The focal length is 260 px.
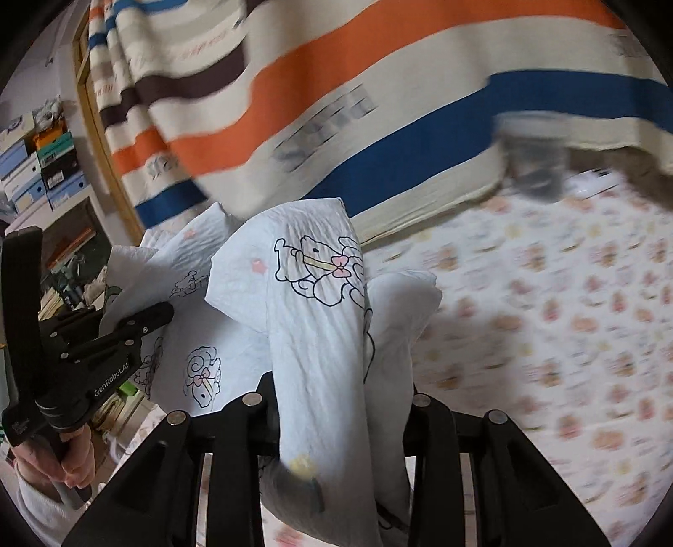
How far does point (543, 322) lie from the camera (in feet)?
0.838

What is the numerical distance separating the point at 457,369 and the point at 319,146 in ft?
0.984

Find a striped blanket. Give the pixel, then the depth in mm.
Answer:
[337, 104], 229 mm

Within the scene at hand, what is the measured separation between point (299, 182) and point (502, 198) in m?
0.248

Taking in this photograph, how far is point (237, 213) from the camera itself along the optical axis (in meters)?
0.299

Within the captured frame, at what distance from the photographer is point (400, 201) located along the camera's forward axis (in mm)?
281

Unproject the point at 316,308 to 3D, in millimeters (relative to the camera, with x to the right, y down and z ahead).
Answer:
(-6, 8, 84)

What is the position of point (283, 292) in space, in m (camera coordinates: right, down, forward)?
(-0.018, 0.003, 0.088)

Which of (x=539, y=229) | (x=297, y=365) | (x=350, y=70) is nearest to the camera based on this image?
(x=297, y=365)

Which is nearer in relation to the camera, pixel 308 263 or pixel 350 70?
pixel 308 263

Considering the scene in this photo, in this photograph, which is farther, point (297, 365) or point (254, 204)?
point (254, 204)

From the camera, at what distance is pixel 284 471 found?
0.198ft

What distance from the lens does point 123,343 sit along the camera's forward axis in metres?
0.135

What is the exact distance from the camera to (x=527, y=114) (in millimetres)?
189

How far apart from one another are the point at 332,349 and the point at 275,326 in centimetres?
2.1

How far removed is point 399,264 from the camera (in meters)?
0.350

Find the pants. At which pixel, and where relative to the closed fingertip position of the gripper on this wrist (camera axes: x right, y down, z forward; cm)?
[319, 320], offset (-0.7, -2.5, -4.8)

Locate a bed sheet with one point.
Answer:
(546, 315)

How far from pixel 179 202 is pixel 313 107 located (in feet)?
1.209

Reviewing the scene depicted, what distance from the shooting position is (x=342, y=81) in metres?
0.212
